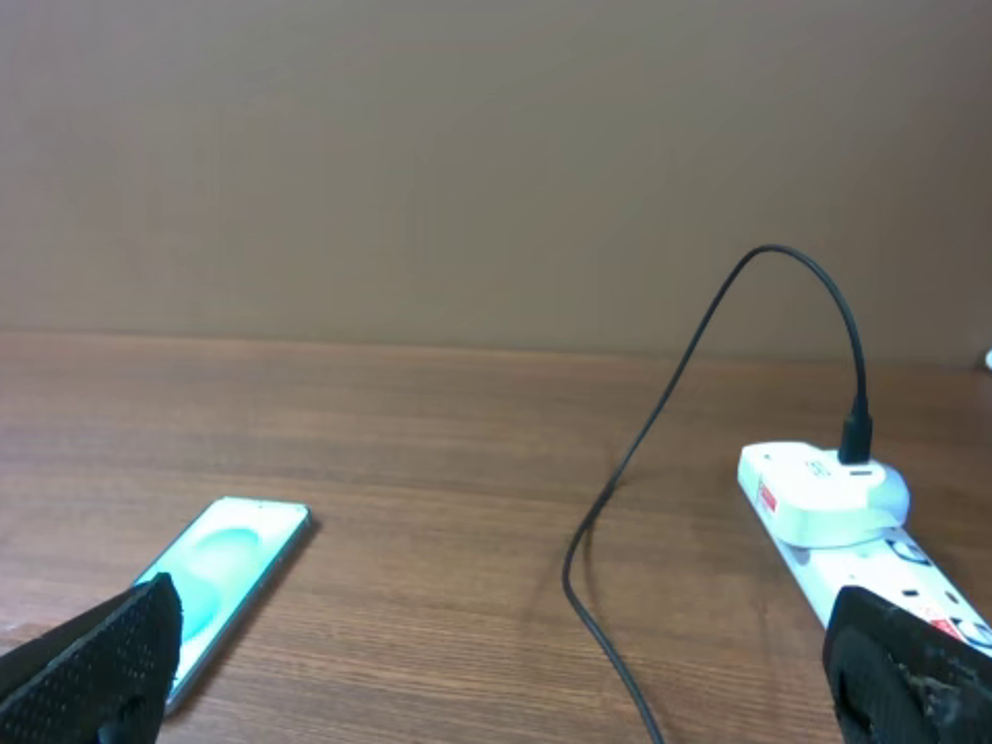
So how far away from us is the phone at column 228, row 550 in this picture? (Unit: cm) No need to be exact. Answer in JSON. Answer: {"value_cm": 38}
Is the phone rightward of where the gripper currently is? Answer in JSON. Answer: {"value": false}
